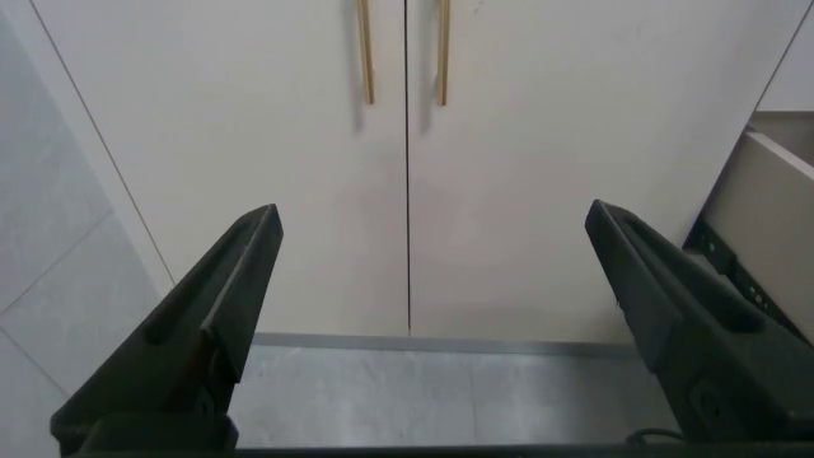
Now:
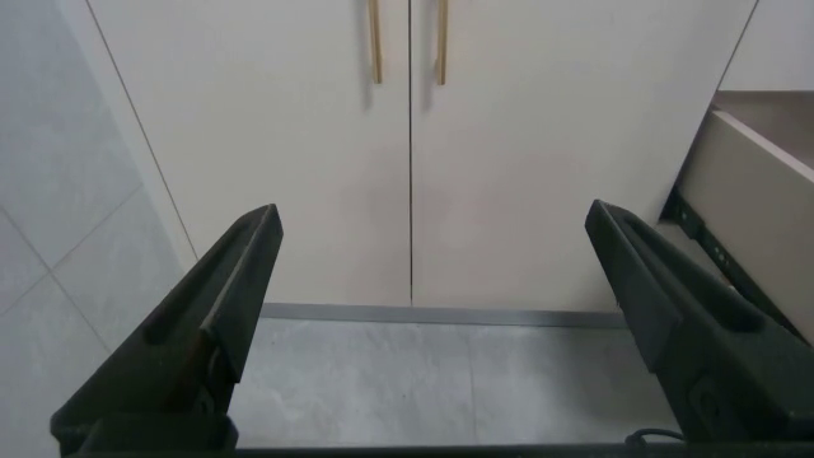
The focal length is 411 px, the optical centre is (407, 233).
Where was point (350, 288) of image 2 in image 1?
[343, 317]
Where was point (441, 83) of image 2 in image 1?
[442, 103]
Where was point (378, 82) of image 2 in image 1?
[370, 102]
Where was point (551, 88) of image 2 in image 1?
[566, 107]
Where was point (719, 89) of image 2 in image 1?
[757, 109]
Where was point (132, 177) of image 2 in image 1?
[99, 203]
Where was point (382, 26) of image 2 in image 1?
[374, 37]
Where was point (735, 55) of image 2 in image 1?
[778, 70]
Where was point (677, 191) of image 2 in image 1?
[705, 220]
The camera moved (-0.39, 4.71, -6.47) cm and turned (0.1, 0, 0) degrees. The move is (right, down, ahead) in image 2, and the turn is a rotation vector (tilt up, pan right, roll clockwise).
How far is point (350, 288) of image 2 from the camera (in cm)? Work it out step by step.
Same point in image 1: (343, 317)
Lens distortion: small
With the camera's turn undone = (343, 317) rotated by (-0.1, 0, 0) degrees = (343, 318)
Parallax in y = 318 - 288 = 30 px
Pixels from centre = 318 - 233 = 85 px
Depth = (focal length * move down - pixels from centre * move ahead) / parallax = (411 * 4.71 - 85 * (-6.47)) / 30 = (1935.81 - (-549.95)) / 30 = 2485.76 / 30 = 82.9 cm
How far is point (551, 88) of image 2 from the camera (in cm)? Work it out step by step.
Same point in image 1: (566, 107)
Lens distortion: small
With the camera's turn undone = (566, 107) rotated by (-0.1, 0, 0) degrees = (566, 108)
Parallax in y = 108 - 88 = 20 px
Pixels from centre = 108 - 233 = -125 px
Depth = (focal length * move down - pixels from centre * move ahead) / parallax = (411 * 4.71 - (-125) * (-6.47)) / 20 = (1935.81 - 808.75) / 20 = 1127.06 / 20 = 56.4 cm
